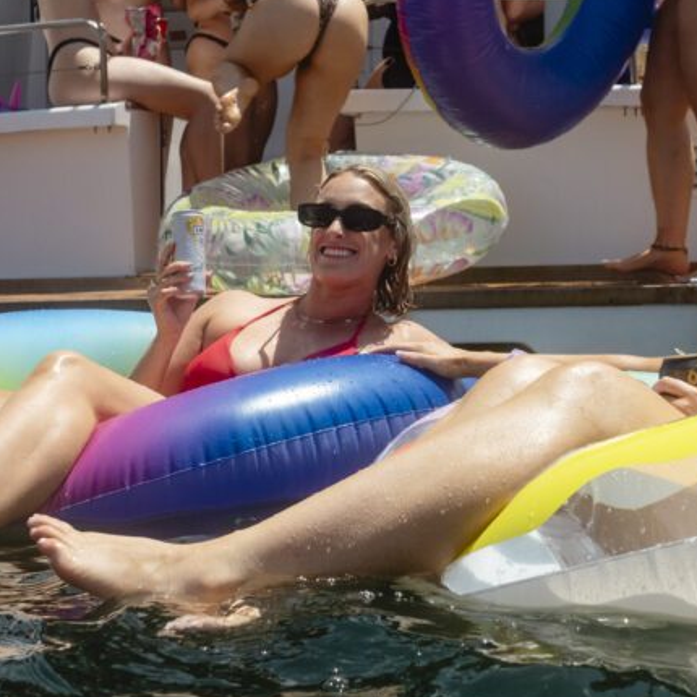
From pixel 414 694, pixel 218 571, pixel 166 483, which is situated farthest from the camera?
pixel 166 483

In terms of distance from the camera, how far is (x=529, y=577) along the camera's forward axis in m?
2.53

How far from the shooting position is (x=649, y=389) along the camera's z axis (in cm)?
293

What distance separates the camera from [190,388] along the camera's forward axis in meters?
3.87

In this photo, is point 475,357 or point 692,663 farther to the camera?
point 475,357

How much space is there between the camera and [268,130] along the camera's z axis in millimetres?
7164

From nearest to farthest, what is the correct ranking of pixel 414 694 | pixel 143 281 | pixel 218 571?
pixel 414 694
pixel 218 571
pixel 143 281

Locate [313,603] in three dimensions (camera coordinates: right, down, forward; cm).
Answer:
(-6, 44, 259)

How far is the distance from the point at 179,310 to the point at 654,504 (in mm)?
1700

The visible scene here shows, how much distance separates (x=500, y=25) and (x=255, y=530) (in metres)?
2.99

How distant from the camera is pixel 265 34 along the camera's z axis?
20.2 ft

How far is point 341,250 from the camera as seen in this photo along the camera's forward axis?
3.74 m

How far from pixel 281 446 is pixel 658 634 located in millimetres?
1089

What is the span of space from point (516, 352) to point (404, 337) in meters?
0.57

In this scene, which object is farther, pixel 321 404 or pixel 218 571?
pixel 321 404

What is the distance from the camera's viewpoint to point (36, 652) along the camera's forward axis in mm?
2407

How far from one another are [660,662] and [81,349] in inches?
97.9

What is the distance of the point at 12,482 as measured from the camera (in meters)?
3.26

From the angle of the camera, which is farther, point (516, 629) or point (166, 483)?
point (166, 483)

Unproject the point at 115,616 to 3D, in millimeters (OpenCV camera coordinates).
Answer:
(-393, 453, 2565)

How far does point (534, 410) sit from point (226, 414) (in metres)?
0.80

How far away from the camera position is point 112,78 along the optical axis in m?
6.67

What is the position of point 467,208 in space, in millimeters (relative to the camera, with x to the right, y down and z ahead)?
(459, -540, 5745)
